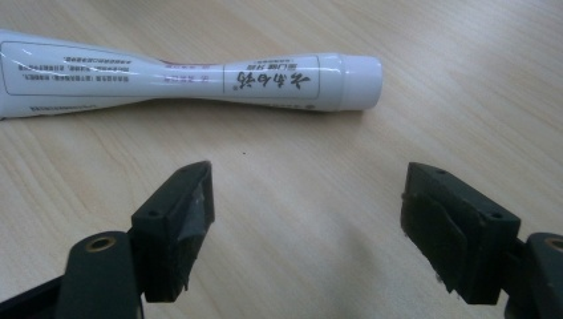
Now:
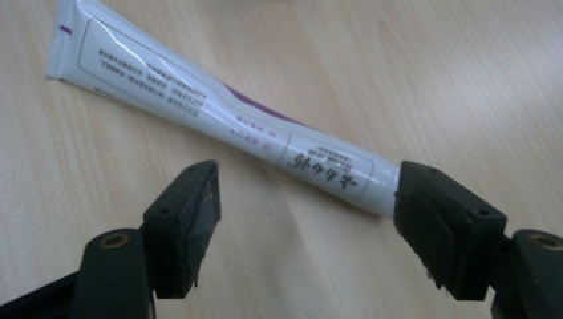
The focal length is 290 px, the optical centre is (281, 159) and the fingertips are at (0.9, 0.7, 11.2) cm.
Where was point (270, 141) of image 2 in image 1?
[206, 73]
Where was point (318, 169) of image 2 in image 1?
[264, 79]
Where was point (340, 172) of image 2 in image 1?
[287, 73]
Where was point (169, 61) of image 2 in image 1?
[82, 48]
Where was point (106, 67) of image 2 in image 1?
[31, 78]
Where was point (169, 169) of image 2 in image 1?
[129, 153]
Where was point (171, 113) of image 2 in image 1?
[106, 91]
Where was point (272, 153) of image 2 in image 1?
[213, 82]
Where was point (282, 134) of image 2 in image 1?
[216, 64]
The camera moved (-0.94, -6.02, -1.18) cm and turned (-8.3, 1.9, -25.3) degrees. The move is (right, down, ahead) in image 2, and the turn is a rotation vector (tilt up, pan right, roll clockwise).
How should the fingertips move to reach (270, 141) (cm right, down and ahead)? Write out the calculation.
Same point in image 1: (206, 73)
Lens distortion: small
Corrected for the turn = (206, 73) rotated by (8.3, -1.9, 25.3) degrees = (248, -3)
Disparity in y = -3 - 141 = -144 px
Pixels from centre = -3 - 159 = -162 px
Depth = (focal length * move down - pixels from centre * move ahead) / disparity = (290 * (-6.02) - (-162) * (-1.18)) / (-144) = (-1745.8 - 191.16) / (-144) = -1936.96 / (-144) = 13.5 cm
Right of the camera = (x - centre x) * depth / focal length = (270 - 281) * 13.5 / 290 = -0.5 cm
Down from the camera = (y - centre y) * depth / focal length = (141 - 159) * 13.5 / 290 = -0.8 cm
From the fingertips = (right, down, depth) - fingertips = (-0.5, -0.8, 13.5) - (0.9, 0.7, 11.2) = (-1.4, -1.5, 2.3) cm
Is that point where the fingertips would close? no
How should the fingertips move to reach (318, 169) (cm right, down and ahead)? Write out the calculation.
Same point in image 1: (264, 79)
Lens distortion: small
Corrected for the turn = (264, 79) rotated by (8.3, -1.9, 25.3) degrees = (301, 31)
Disparity in y = 31 - 169 = -138 px
Pixels from centre = 31 - 159 = -128 px
Depth = (focal length * move down - pixels from centre * move ahead) / disparity = (290 * (-6.02) - (-128) * (-1.18)) / (-138) = (-1745.8 - 151.04) / (-138) = -1896.84 / (-138) = 13.7 cm
Right of the camera = (x - centre x) * depth / focal length = (318 - 281) * 13.7 / 290 = 1.7 cm
Down from the camera = (y - centre y) * depth / focal length = (169 - 159) * 13.7 / 290 = 0.5 cm
From the fingertips = (right, down, depth) - fingertips = (1.7, 0.5, 13.7) - (0.9, 0.7, 11.2) = (0.8, -0.2, 2.5) cm
Is that point where the fingertips would close? no
